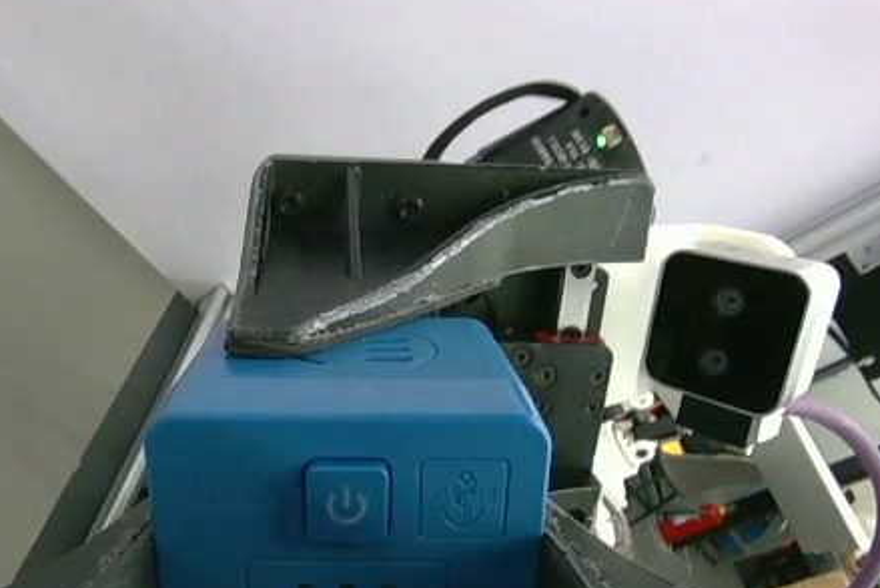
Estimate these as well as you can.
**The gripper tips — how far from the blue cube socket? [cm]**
I'd put it at 3.7 cm.

